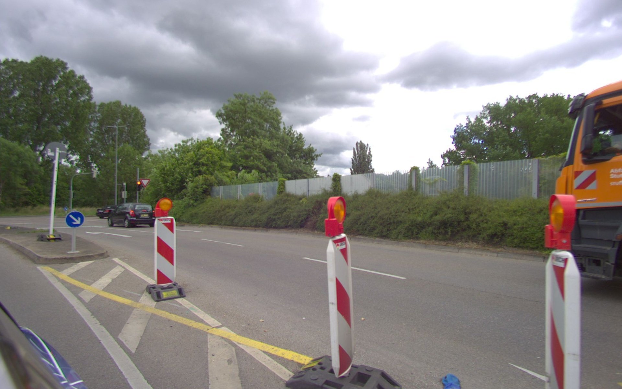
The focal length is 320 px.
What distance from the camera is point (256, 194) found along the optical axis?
19.3m

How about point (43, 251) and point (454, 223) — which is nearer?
point (43, 251)

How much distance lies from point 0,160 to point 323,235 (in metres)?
46.0

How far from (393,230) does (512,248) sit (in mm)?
3711

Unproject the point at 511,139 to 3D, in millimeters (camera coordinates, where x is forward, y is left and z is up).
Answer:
(28344, -17995, 4622)

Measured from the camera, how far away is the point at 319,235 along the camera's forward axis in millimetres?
13048

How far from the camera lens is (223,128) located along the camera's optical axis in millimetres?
36679

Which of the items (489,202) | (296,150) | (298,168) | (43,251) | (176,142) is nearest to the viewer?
(43,251)

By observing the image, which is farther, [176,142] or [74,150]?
[74,150]

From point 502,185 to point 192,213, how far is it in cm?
1777

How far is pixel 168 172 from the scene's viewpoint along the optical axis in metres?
25.2

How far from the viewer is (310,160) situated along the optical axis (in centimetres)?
4321

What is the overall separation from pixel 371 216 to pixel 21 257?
402 inches

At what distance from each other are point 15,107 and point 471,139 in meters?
64.2

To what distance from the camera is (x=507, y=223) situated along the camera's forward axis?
9.07 metres

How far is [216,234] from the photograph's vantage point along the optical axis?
1293 cm

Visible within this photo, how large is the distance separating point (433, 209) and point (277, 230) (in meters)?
7.07

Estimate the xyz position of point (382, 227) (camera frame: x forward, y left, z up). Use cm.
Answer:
(1171, -275, -120)

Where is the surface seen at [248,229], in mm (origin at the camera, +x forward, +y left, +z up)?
(15786, 2800, -1728)

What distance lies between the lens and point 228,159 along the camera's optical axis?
30.9 m

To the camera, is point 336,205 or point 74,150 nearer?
point 336,205

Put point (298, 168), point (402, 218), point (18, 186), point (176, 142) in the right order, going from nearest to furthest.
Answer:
1. point (402, 218)
2. point (176, 142)
3. point (298, 168)
4. point (18, 186)

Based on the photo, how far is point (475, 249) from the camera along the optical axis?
8787 mm
